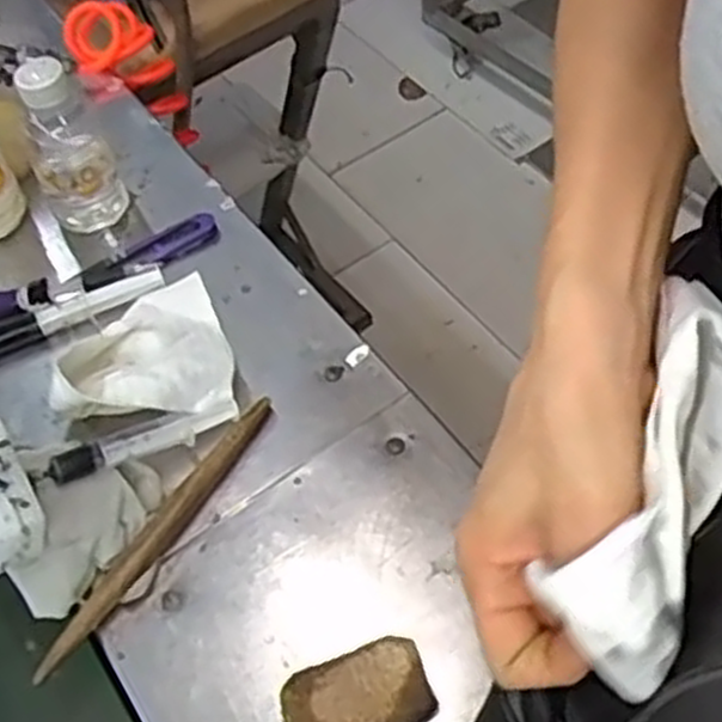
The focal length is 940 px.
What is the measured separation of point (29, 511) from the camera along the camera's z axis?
1.650 ft

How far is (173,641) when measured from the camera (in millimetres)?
520

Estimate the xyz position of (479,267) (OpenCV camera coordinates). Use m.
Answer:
(0.210, -0.168, 1.662)

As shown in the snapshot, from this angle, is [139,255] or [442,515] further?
[139,255]

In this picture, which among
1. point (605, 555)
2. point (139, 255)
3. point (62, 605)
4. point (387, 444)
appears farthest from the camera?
point (139, 255)

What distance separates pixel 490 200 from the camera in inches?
70.12

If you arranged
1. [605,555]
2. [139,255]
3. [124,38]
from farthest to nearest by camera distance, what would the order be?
[124,38] → [139,255] → [605,555]

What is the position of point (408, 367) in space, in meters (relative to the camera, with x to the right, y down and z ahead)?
(0.077, 0.008, 1.566)

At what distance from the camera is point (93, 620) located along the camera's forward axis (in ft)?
1.693

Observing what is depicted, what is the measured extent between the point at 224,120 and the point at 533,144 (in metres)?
0.746

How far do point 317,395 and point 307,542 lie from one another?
97 millimetres

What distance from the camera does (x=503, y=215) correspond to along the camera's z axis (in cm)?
174.5

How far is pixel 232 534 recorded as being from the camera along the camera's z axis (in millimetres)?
550

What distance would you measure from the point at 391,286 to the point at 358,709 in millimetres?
1221

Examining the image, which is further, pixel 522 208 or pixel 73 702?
pixel 522 208

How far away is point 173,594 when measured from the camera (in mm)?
535

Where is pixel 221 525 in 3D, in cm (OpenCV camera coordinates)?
(-8.1, 9.4, 55.2)

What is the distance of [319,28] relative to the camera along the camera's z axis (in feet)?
3.360

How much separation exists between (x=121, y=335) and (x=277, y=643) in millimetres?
217

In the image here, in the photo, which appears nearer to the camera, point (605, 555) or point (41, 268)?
point (605, 555)

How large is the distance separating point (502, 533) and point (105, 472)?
0.982 feet

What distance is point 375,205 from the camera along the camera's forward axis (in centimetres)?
180.4

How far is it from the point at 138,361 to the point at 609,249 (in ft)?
1.162
